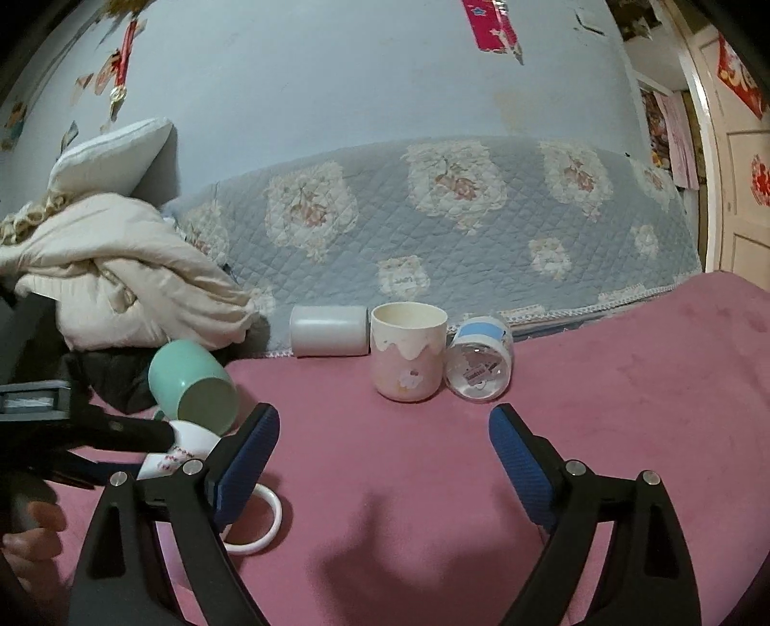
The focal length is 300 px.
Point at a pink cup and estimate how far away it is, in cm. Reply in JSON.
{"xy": [407, 331], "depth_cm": 28.4}
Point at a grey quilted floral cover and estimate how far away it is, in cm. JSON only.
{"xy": [528, 229], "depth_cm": 50.4}
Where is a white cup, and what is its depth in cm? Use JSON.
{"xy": [196, 442], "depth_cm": 13.8}
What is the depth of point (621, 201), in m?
0.472
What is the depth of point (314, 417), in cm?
29.8
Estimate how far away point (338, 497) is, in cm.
20.1
